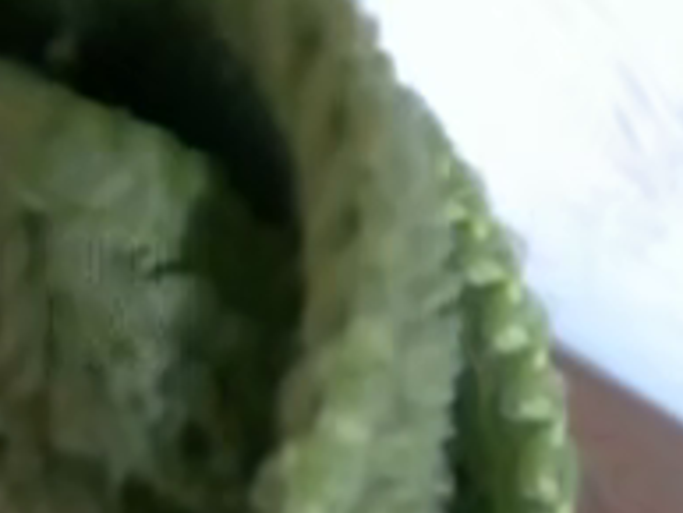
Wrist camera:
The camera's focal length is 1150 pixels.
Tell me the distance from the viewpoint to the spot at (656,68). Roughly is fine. ~518 millimeters
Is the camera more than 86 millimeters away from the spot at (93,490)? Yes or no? No
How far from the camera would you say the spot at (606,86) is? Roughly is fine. ~527 millimeters
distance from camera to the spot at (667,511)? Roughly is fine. ~864 millimeters
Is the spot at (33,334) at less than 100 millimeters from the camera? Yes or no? Yes
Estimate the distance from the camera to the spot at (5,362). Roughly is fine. ~67 millimeters
